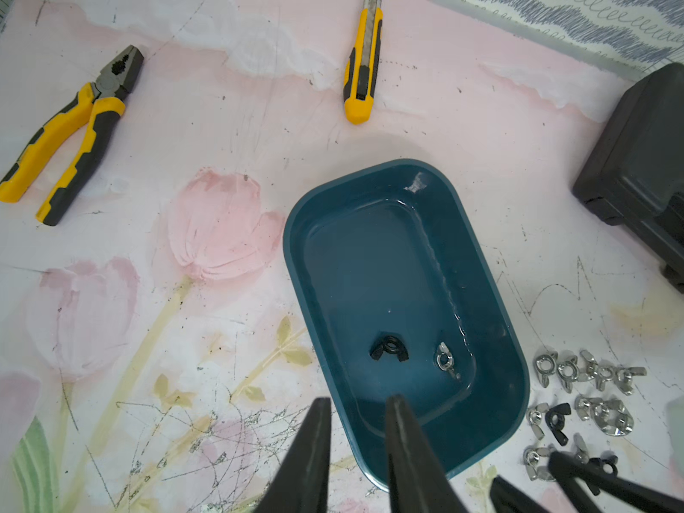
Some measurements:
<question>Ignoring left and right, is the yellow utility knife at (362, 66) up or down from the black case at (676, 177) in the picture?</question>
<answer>up</answer>
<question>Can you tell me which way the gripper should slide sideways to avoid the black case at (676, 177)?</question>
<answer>left</answer>
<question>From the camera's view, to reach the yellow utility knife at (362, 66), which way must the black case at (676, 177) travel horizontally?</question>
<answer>left</answer>
